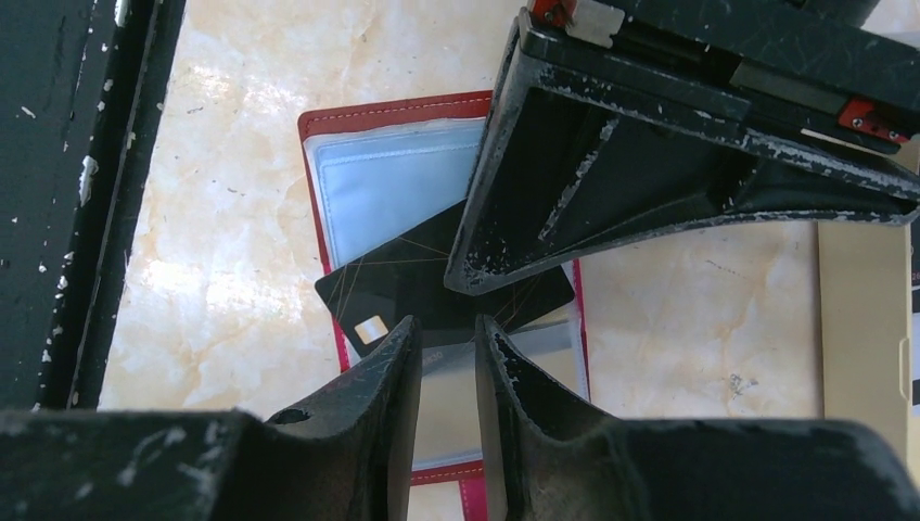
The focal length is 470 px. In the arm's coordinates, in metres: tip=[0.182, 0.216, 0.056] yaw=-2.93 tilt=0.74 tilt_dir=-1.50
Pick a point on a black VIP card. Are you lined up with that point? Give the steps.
Black VIP card: pixel (384, 287)
Spot straight below the gripper: (434, 298)
Offset right in the picture ≈ -0.021 m
Offset up in the picture ≈ 0.007 m
Picture right, in the arm's axes = (cos(yaw), sin(yaw)) = (cos(-2.93), sin(-2.93)) = (-0.978, -0.210)
Picture up, in the arm's axes = (-sin(yaw), cos(yaw)) = (0.210, -0.978)
Move = offset right × picture right + offset up × picture up = -0.021 × (-0.978, -0.210) + 0.007 × (0.210, -0.978) = (0.022, -0.002) m
Target = tip + move = (0.182, 0.216) + (0.022, -0.002) = (0.204, 0.214) m
Distance to move = √(0.022² + (-0.002)²) = 0.022 m
Lined up (within 0.02 m)? 0.022 ≥ 0.02, so no
